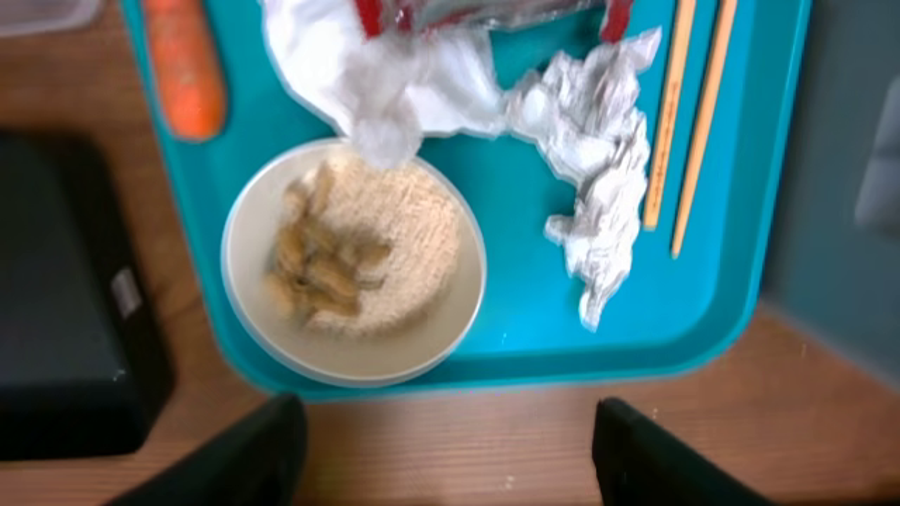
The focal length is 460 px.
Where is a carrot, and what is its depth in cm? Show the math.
Pixel: (191, 97)
Edge pixels: (153, 74), (218, 63)
Apparent size = sqrt((218 - 153)^2 + (74 - 63)^2) = 66 px
True size: about 2.7 cm
Distance = focal length * true size / apparent size = 460 * 2.7 / 66 = 18.8 cm
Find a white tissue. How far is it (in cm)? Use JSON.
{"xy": [573, 111], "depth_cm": 21.2}
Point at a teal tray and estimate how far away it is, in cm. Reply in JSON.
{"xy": [679, 309], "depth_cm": 26.7}
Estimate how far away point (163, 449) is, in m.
0.308
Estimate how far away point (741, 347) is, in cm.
28.0
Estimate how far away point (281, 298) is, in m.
0.230
